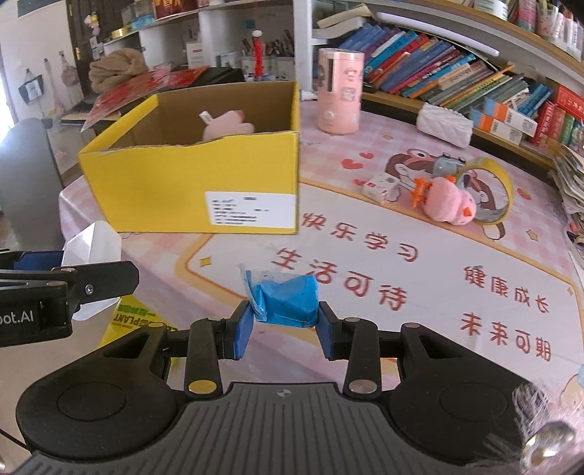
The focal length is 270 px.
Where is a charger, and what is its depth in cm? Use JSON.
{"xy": [91, 249], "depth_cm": 13.6}
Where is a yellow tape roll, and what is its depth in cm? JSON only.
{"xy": [493, 190], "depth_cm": 36.2}
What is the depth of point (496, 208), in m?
0.328
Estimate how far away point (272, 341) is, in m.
0.210
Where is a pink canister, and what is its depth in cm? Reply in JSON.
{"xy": [338, 91], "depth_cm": 41.7}
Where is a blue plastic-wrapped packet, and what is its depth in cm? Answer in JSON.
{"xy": [288, 300], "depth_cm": 13.3}
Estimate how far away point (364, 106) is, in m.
0.607
